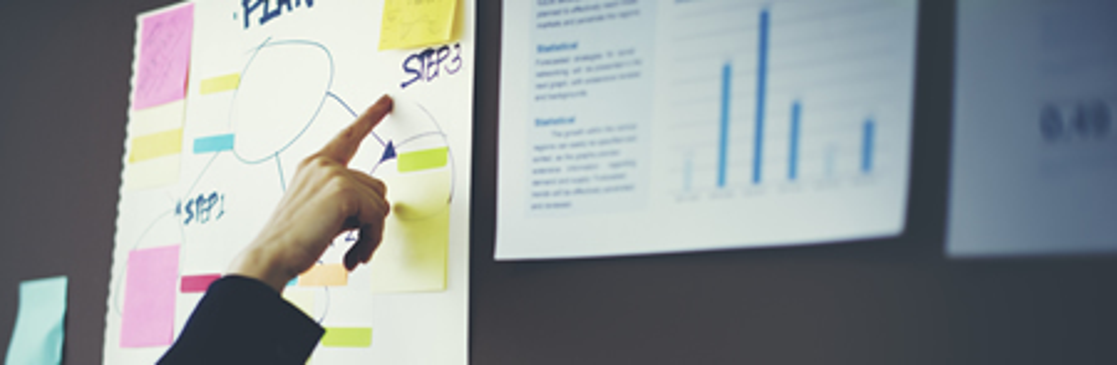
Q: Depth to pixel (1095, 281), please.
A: In this image, the depth of pixel (1095, 281) is roughly 0.564 m.
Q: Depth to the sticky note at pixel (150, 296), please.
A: In this image, the depth of the sticky note at pixel (150, 296) is roughly 0.878 m.
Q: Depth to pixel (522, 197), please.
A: In this image, the depth of pixel (522, 197) is roughly 0.706 m.
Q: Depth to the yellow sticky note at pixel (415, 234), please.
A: In this image, the depth of the yellow sticky note at pixel (415, 234) is roughly 0.742 m.
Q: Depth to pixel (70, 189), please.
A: In this image, the depth of pixel (70, 189) is roughly 0.972 m.
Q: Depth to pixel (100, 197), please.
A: In this image, the depth of pixel (100, 197) is roughly 0.947 m.
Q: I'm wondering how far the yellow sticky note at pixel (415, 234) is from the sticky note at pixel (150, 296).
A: Taking depth into account, the sticky note at pixel (150, 296) and the yellow sticky note at pixel (415, 234) are 0.250 m apart.
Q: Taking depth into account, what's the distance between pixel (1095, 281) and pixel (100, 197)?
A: In the real scene, pixel (1095, 281) and pixel (100, 197) are separated by 0.709 m, point to point.
